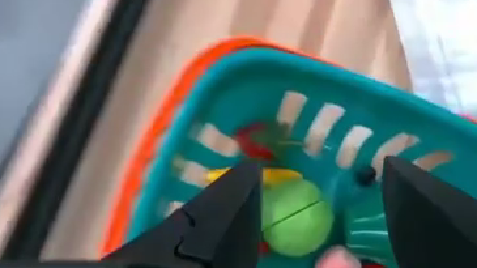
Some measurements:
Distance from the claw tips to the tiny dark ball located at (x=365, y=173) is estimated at 21.1 centimeters.
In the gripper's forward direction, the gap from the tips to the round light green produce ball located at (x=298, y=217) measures 13.2 centimeters.
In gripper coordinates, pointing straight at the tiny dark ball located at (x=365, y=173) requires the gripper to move down.
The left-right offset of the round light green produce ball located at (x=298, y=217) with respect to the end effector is 0.6 centimeters left.
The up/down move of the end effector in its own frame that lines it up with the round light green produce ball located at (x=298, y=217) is 10.4 centimeters down.
